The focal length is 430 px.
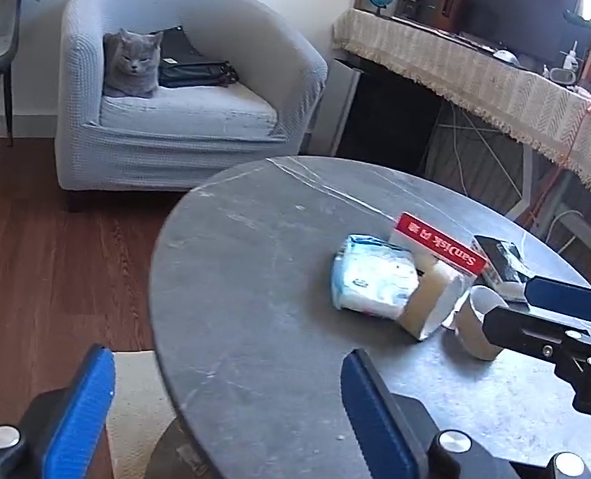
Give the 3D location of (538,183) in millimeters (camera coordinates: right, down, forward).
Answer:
(775, -173, 1194)

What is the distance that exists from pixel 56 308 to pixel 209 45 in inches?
38.68

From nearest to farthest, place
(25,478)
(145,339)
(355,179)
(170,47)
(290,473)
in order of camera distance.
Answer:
(25,478)
(290,473)
(355,179)
(145,339)
(170,47)

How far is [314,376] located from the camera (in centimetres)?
22.0

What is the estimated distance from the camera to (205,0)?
130.2 centimetres

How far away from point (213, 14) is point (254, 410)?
141.9 cm

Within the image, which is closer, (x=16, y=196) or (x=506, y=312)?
(x=506, y=312)

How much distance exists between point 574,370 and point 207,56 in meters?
1.425

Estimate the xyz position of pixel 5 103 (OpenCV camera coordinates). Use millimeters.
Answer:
(-1015, -502, 1223)

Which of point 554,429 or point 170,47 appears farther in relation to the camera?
point 170,47

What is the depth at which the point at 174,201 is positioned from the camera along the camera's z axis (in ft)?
4.273

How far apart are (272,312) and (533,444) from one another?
0.188 meters

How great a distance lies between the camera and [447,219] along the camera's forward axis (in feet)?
1.471

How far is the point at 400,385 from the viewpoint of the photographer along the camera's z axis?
0.231 meters

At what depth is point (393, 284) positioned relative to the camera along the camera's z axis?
275mm

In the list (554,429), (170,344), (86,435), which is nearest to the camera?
(86,435)

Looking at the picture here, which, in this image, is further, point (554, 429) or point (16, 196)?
point (16, 196)

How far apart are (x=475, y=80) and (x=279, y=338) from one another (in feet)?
3.785

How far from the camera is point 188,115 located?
40.14 inches

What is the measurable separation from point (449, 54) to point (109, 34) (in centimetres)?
99.6

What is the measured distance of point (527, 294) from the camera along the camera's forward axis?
0.771ft

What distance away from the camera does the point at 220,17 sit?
129.8 centimetres

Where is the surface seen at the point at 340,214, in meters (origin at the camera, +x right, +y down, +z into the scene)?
(0.041, -0.022, 0.383)
